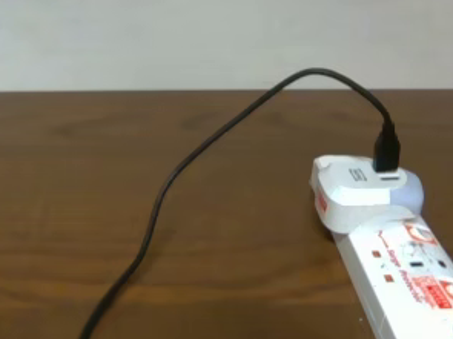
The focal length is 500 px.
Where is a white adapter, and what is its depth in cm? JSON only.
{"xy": [410, 284], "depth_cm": 30.1}
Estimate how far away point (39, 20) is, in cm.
56.7
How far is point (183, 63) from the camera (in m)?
0.600
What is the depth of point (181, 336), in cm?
29.6
